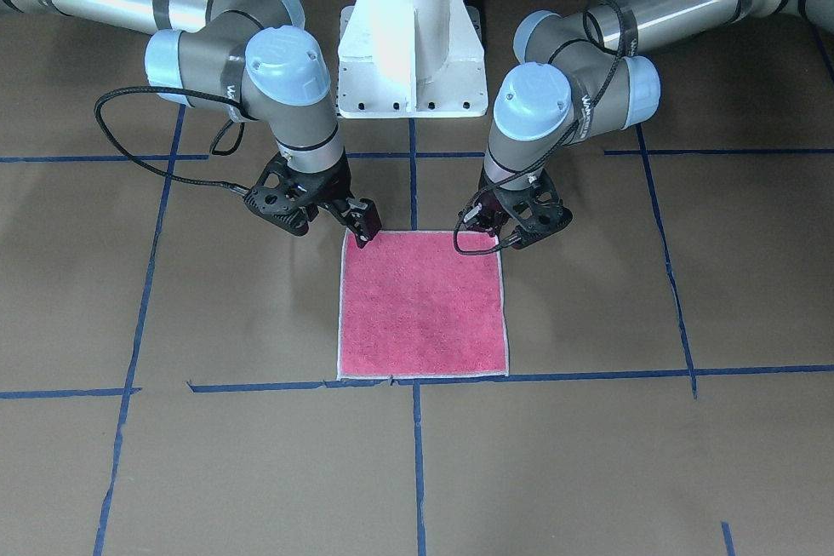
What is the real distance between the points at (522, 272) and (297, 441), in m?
0.413
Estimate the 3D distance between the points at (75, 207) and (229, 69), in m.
0.492
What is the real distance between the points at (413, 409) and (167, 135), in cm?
62.8
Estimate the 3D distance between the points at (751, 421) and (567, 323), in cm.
29.0
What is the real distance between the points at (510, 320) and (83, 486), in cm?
60.8
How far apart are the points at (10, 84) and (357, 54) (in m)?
0.598
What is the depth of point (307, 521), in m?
0.751
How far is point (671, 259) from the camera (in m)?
0.932
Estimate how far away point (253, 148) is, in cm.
98.1
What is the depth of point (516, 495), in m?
0.778
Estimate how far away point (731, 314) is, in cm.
89.6
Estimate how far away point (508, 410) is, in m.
0.821
